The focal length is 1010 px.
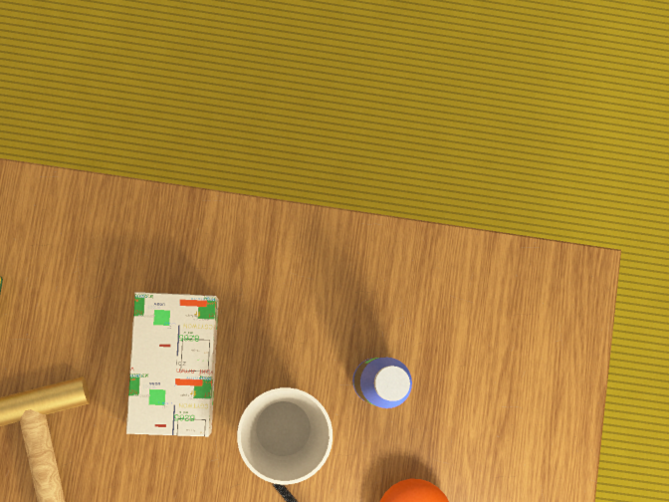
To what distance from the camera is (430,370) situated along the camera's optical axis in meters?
1.022

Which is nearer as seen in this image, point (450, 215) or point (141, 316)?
point (141, 316)

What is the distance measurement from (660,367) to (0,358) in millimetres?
1241

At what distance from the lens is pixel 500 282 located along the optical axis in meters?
1.037

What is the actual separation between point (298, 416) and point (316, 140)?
35.49 inches

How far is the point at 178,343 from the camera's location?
0.950 meters

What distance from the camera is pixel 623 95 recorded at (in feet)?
6.159

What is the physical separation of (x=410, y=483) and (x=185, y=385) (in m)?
0.232

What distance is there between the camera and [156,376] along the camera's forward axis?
0.945m

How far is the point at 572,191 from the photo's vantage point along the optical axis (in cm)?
185.0

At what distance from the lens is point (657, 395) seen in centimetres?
181.9

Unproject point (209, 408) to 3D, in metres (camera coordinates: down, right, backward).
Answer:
(0.147, -0.117, -0.946)

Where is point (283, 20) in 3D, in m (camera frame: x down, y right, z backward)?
(-0.421, -0.094, -1.850)

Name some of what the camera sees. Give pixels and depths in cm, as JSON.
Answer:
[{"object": "box", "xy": [172, 365], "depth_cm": 94.7}, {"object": "hammer", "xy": [34, 426], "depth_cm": 96.5}, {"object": "cup", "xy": [285, 435], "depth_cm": 100.1}, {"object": "bottle", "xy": [382, 381], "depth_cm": 87.6}]

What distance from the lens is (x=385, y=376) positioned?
87.7cm

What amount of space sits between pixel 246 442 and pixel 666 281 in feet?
3.776
